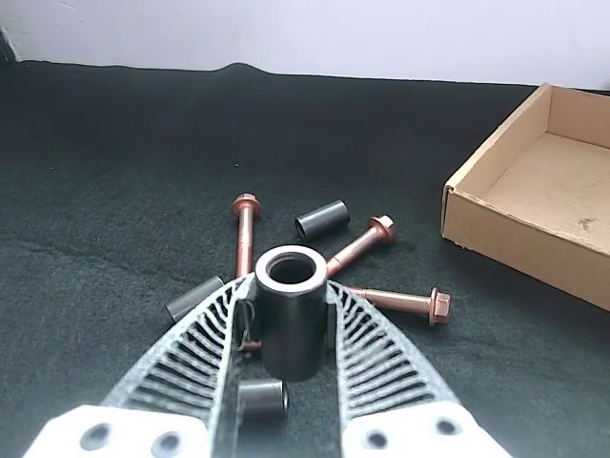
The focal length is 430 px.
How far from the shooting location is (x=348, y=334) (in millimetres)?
107

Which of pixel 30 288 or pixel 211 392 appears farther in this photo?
pixel 30 288

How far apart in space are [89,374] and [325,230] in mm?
161

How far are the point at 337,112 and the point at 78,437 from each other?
38.6 centimetres

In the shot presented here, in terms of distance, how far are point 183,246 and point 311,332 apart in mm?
211

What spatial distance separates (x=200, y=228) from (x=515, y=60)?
0.321 metres

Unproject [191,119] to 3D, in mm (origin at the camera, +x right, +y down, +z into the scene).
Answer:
(-116, -108, 456)

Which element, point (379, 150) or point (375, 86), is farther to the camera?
point (375, 86)

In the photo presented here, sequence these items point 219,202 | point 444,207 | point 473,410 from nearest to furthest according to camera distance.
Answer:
point 473,410
point 444,207
point 219,202

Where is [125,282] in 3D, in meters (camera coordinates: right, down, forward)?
(-0.117, 0.040, 0.290)

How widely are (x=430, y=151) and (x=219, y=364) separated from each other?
298 millimetres

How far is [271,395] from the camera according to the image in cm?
19.9

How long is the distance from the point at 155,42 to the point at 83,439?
1.801 feet

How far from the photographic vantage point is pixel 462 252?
0.875 feet

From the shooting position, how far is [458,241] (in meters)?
0.266

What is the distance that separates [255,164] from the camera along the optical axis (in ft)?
1.229

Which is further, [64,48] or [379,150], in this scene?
[64,48]

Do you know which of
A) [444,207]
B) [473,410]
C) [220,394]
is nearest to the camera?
[220,394]

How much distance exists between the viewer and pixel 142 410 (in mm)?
81

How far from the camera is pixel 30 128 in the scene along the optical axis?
500mm

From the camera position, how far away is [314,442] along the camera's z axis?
0.643 feet

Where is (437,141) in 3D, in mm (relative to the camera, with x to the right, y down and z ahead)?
(113, -67, 361)

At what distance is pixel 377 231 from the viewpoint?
27.4cm
